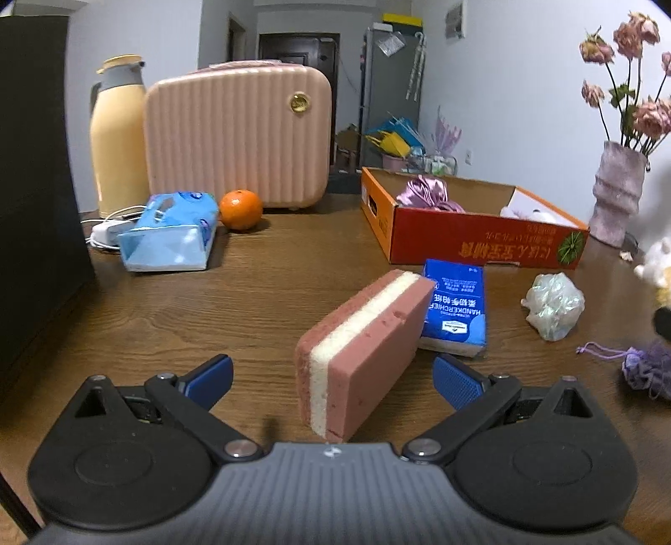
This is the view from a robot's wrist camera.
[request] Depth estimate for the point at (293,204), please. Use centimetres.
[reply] Roughly 49.0 cm from the viewpoint.
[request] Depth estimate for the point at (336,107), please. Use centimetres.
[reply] Roughly 417.5 cm from the viewpoint.
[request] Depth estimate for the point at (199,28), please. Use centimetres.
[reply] Roughly 178.2 cm from the viewpoint.
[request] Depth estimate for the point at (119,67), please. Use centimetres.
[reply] Roughly 36.1 cm from the viewpoint.
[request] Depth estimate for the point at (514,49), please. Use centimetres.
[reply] Roughly 106.1 cm from the viewpoint.
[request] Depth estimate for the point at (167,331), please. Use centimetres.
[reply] Roughly 24.1 cm from the viewpoint.
